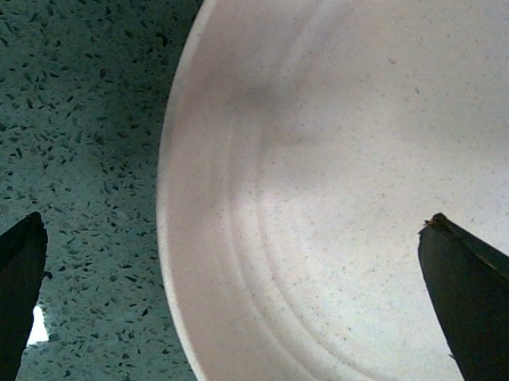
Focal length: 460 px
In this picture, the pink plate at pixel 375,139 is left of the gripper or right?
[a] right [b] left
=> [a] right
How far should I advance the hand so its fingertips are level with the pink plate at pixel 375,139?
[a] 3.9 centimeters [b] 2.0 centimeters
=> [a] 3.9 centimeters
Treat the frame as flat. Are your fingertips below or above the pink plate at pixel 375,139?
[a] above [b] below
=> [b] below
